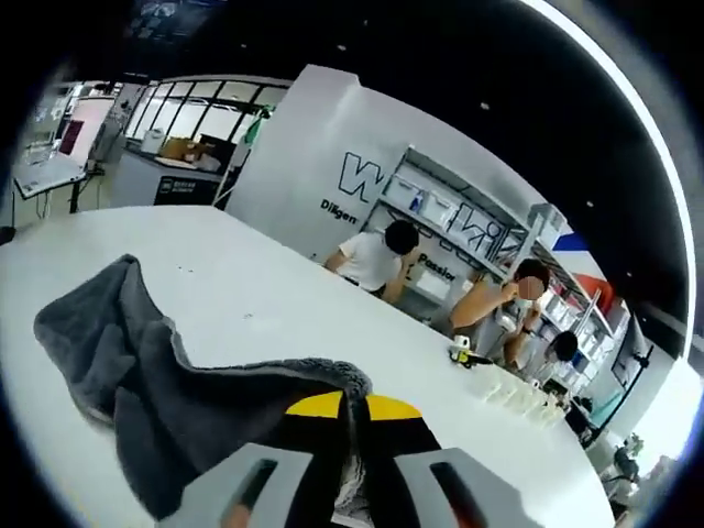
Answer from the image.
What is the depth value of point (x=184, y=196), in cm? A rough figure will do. Point (x=184, y=196) sits about 184 centimetres away.
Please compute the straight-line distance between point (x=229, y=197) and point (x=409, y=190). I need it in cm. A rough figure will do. Best guess: 222 centimetres.
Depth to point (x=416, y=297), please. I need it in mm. 2169 millimetres, roughly.
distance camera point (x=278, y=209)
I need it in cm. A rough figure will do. Maybe 261 centimetres.
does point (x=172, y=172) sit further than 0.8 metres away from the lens yep
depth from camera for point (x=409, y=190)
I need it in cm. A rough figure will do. The camera is 220 centimetres from point (x=409, y=190).
